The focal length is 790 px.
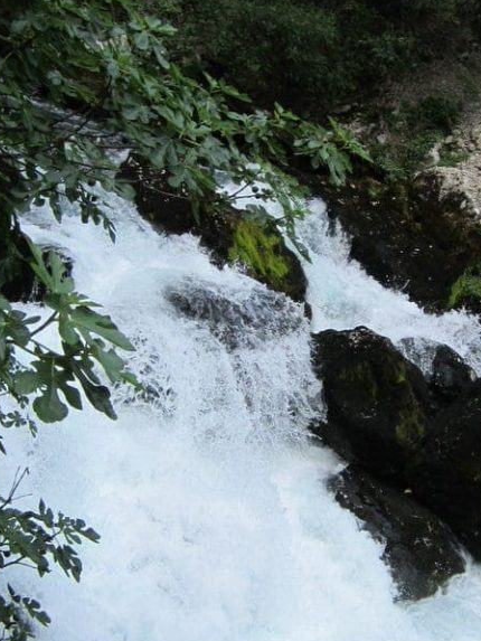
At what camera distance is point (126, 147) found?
2772 millimetres

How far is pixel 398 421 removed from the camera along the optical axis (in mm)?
6712

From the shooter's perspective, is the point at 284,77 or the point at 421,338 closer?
the point at 421,338

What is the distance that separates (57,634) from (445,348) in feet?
16.9

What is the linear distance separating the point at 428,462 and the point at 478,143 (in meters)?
6.97

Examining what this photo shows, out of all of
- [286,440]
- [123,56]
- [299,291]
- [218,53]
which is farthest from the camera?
[218,53]

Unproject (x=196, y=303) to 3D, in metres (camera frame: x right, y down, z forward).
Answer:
(-0.38, -0.15, 6.90)

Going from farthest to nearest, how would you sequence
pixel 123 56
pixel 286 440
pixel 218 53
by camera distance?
1. pixel 218 53
2. pixel 286 440
3. pixel 123 56

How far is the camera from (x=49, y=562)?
14.7 feet

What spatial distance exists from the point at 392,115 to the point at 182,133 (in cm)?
1041

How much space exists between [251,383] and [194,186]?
4211 mm

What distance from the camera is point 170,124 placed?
268cm

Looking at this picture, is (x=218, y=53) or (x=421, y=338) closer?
(x=421, y=338)

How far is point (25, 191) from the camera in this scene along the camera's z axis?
2.76 m

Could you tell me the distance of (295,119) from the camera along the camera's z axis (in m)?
3.15

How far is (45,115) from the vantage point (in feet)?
9.25

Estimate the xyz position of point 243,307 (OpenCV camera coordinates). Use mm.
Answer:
(30, -128, 7225)

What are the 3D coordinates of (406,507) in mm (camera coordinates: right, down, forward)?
(1365, 1527, 6444)

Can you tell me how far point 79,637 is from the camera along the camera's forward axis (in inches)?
175

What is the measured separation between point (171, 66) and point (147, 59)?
49 cm

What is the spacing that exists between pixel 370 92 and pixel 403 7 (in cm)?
220

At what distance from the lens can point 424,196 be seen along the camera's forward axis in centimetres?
1101

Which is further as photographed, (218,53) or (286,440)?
(218,53)
